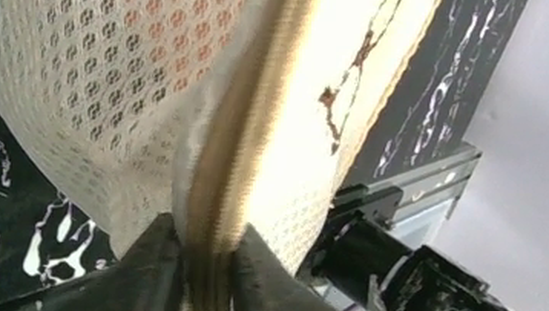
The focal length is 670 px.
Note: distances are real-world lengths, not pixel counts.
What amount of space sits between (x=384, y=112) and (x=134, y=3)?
0.400 meters

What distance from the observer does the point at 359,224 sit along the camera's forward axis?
554mm

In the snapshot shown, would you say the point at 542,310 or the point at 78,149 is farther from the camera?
the point at 542,310

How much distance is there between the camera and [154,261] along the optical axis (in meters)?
0.112

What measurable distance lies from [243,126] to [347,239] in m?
0.440

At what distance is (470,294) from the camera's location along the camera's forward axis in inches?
18.77

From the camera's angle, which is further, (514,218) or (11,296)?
(514,218)

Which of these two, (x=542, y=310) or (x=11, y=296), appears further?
(x=542, y=310)

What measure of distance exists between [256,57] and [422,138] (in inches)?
20.85

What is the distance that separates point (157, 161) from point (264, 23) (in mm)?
44

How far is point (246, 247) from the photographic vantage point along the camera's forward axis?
4.77 inches

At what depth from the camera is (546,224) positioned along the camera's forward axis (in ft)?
2.418

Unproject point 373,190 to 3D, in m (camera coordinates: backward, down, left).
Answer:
(-0.595, 0.031, -0.086)

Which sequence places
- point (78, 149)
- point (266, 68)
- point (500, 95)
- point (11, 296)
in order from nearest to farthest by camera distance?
point (266, 68) → point (78, 149) → point (11, 296) → point (500, 95)

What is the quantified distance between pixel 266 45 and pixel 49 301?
25.4 cm

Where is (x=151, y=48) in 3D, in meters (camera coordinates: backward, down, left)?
(-0.143, -0.023, 0.027)

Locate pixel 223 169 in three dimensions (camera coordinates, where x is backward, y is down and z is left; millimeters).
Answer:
(-119, 2, 9)

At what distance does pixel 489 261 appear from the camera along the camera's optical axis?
0.786 metres

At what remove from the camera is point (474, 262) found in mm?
799

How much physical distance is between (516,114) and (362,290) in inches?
12.32

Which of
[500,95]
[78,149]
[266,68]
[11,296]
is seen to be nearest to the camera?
[266,68]

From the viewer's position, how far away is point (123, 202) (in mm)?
151

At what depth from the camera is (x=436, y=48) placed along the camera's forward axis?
0.546 m
